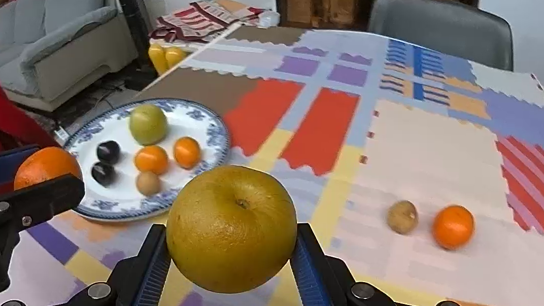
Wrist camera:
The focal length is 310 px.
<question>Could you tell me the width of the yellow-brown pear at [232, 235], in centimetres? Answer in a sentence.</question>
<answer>To grasp the yellow-brown pear at [232, 235], the gripper must open about 4.4 centimetres.</answer>
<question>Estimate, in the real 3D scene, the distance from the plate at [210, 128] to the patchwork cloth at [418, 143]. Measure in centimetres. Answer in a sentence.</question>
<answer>In the real scene, the plate at [210, 128] and the patchwork cloth at [418, 143] are separated by 25.6 centimetres, point to point.</answer>
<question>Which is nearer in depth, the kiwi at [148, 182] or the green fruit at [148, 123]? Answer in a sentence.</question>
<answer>The nearer to the camera, of the kiwi at [148, 182] and the green fruit at [148, 123], is the kiwi.</answer>
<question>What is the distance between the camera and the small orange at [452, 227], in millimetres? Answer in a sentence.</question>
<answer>The range from the camera to the small orange at [452, 227] is 205 millimetres.</answer>
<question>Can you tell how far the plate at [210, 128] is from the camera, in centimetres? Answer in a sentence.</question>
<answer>The range from the camera to the plate at [210, 128] is 37.8 centimetres.</answer>
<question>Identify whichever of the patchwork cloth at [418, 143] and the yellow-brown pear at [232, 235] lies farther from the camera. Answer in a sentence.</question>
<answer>Of the patchwork cloth at [418, 143] and the yellow-brown pear at [232, 235], the one sitting further away is the patchwork cloth.</answer>
